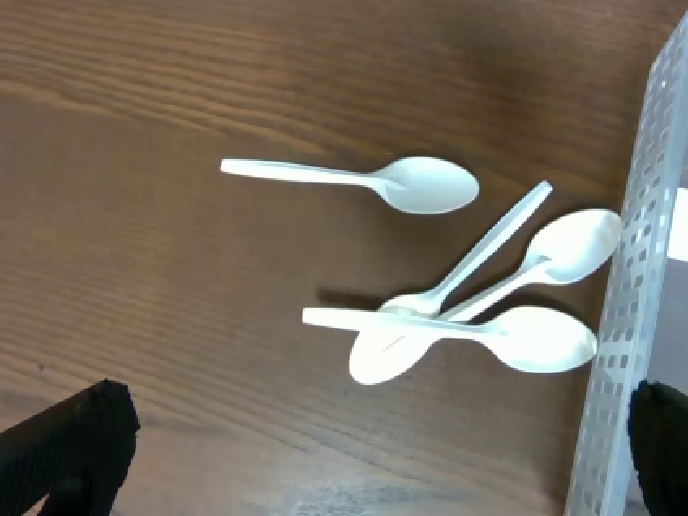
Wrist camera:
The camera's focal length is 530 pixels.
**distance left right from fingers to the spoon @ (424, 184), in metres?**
right by 0.03

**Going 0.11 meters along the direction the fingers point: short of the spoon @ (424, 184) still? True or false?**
true

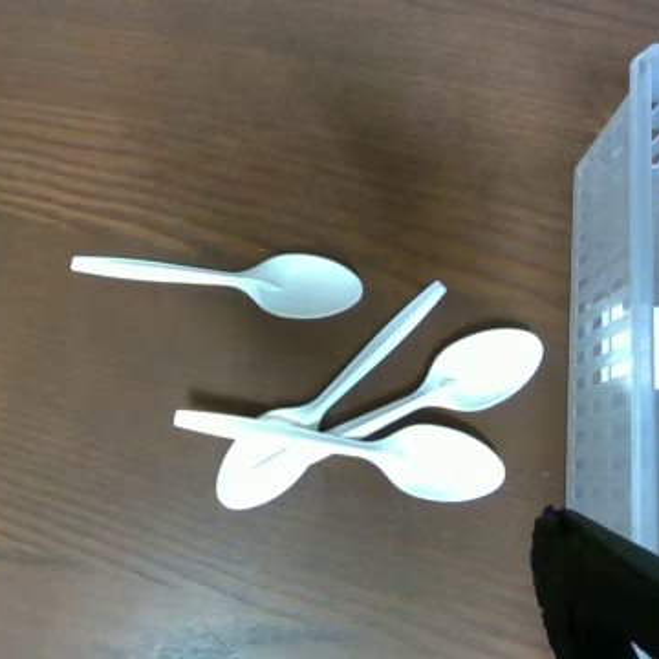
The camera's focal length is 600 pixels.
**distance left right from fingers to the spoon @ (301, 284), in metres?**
right by 0.03

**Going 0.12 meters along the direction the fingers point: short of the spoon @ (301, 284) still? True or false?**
true

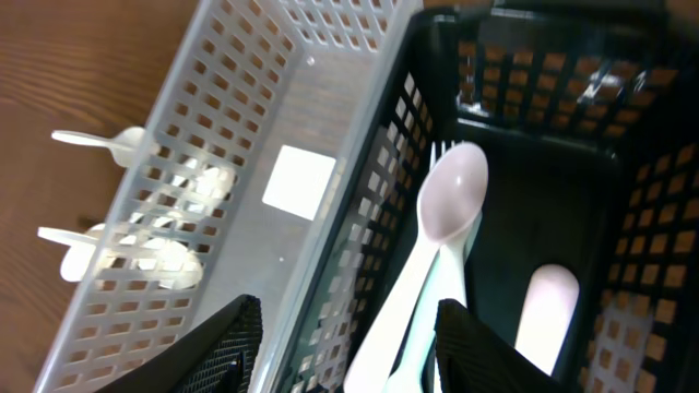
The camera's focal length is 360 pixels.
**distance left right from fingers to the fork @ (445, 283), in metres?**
right by 0.05

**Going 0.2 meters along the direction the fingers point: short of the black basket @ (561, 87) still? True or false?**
false

